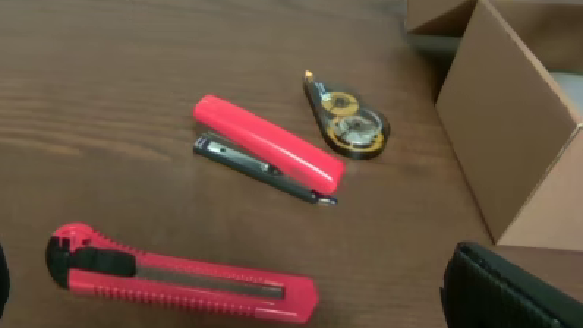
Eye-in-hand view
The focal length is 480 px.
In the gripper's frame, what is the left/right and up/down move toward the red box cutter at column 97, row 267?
left by 6.5 centimetres, then down by 11.4 centimetres
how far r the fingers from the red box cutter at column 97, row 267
about 17.3 centimetres
